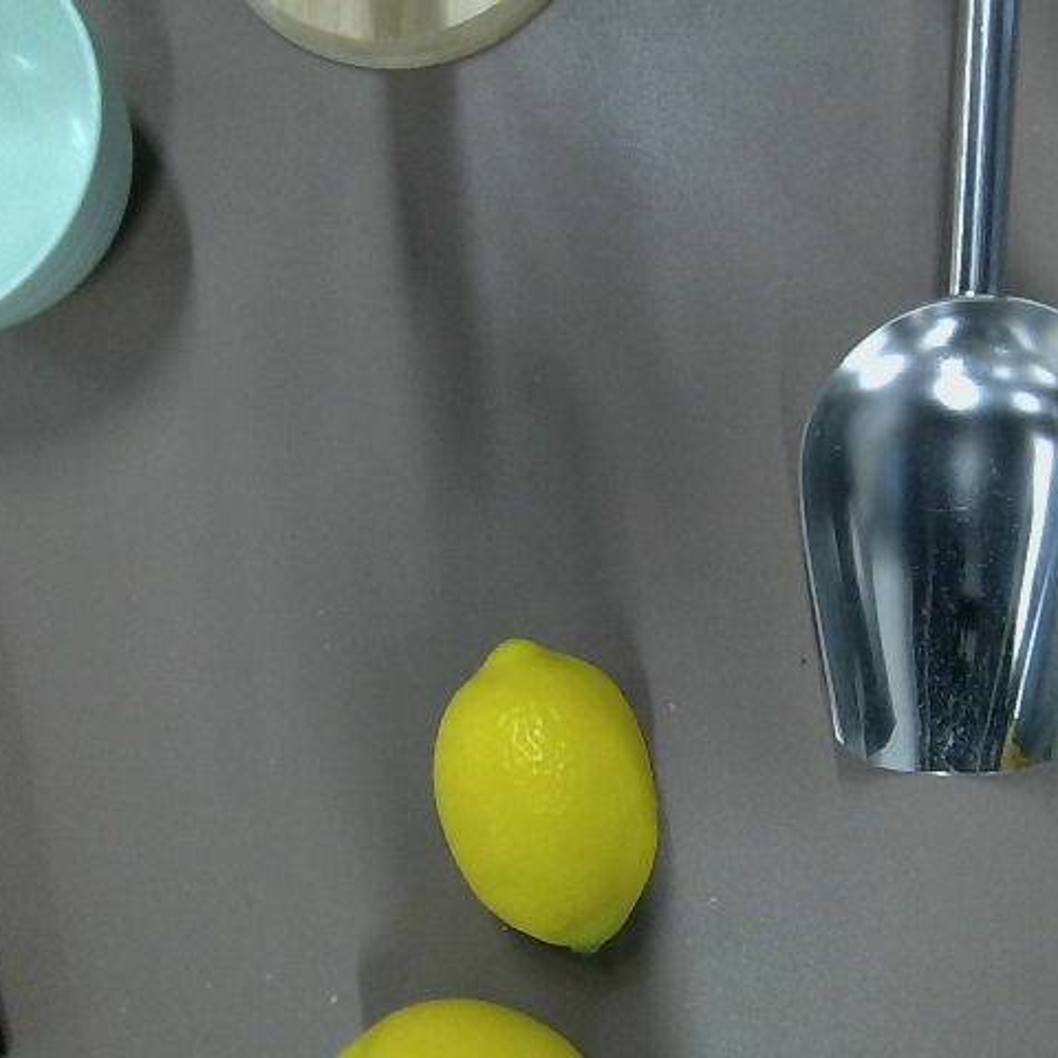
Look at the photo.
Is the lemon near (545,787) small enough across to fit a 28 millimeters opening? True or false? False
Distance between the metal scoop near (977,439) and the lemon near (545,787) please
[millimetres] 160 millimeters
